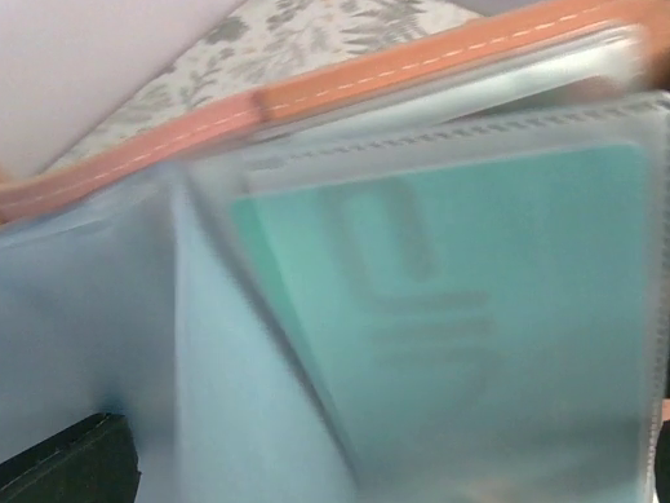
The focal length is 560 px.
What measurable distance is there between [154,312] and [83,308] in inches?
0.52

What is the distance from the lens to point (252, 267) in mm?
81

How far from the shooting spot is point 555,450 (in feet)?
0.321

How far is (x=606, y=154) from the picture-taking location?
0.204 ft

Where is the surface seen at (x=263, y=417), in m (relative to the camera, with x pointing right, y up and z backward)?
(-0.011, -0.026, -0.089)

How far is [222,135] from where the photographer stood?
2.97 inches

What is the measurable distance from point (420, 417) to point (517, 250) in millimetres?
39

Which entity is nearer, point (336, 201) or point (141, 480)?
point (336, 201)

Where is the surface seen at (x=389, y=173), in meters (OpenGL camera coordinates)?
(0.007, 0.010, -0.069)

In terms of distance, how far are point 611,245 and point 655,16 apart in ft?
0.096

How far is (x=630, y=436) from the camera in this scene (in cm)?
9.3

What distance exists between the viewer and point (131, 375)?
9.3cm

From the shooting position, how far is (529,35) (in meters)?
0.068

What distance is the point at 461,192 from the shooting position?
69 mm

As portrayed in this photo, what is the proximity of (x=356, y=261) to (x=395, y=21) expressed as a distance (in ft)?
2.197

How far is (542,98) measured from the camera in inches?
2.75

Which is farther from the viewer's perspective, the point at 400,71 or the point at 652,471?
the point at 652,471

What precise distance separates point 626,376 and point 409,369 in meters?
0.034

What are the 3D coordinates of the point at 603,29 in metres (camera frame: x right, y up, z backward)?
(0.034, 0.028, -0.066)

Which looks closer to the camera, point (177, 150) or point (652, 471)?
point (177, 150)

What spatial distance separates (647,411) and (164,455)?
0.268ft
